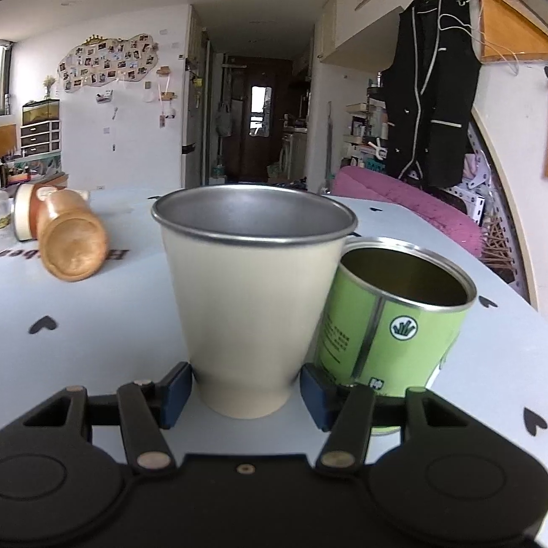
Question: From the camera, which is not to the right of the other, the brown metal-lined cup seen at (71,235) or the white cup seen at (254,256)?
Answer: the brown metal-lined cup

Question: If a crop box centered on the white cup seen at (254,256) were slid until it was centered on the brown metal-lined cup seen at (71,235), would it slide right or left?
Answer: left

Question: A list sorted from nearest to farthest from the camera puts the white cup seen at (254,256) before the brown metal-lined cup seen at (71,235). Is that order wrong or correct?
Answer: correct

